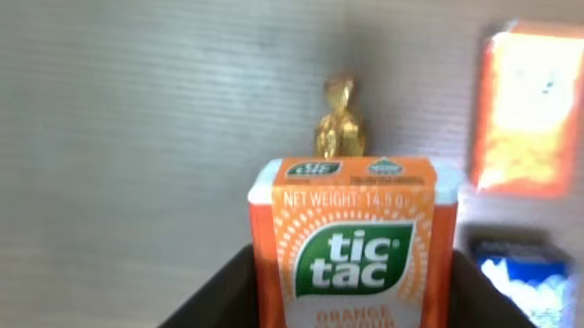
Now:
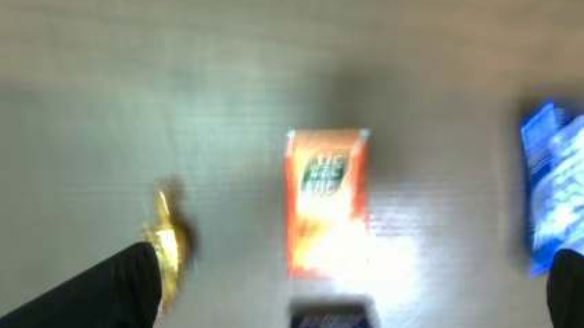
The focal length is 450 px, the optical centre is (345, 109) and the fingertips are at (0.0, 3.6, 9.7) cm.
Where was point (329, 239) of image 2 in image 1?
[528, 155]
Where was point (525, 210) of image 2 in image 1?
out of view
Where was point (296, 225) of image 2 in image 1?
[488, 137]
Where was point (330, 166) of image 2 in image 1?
[540, 78]
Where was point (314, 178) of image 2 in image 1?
[517, 89]
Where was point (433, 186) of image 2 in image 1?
out of view
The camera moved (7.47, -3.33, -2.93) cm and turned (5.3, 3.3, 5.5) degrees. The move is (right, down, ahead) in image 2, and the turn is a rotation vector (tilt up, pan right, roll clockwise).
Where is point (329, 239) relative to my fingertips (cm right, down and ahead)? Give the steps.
Match in image 1: (528, 155)
Lens distortion: small
Corrected for the turn = (528, 155) rotated by (-5.3, -3.3, -5.5) degrees = (506, 180)
Parallax in x = 506 − 329 = 177 px
Pixels from centre = 506 − 345 = 161 px
Depth = (focal length × move right − pixels from centre × move ahead) ÷ parallax = (450 × 7.47 − 161 × (-2.93)) ÷ 177 = (3361.5 − (-471.73)) ÷ 177 = 3833.23 ÷ 177 = 21.7 cm
Right of the camera = (x − centre x) × depth ÷ focal length = (329 − 345) × 21.7 ÷ 450 = -0.8 cm
Down from the camera = (y − centre y) × depth ÷ focal length = (239 − 109) × 21.7 ÷ 450 = 6.3 cm
From the fingertips = (right, down, depth) − fingertips = (-0.8, 6.3, 21.7) − (0.0, 3.6, 9.7) = (-0.8, 2.7, 12.0) cm
Between the fingers? no
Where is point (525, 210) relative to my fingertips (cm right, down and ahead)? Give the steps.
Match in image 1: out of view, so can't triangulate
Depth by eye ≈ 23.4 cm
Right of the camera = (x − centre x) × depth ÷ focal length = (525 − 345) × 23.4 ÷ 450 = 9.4 cm
Down from the camera = (y − centre y) × depth ÷ focal length = (210 − 109) × 23.4 ÷ 450 = 5.3 cm
From the fingertips = (right, down, depth) − fingertips = (9.4, 5.3, 23.4) − (0.0, 3.6, 9.7) = (9.4, 1.7, 13.7) cm
Between the fingers? no
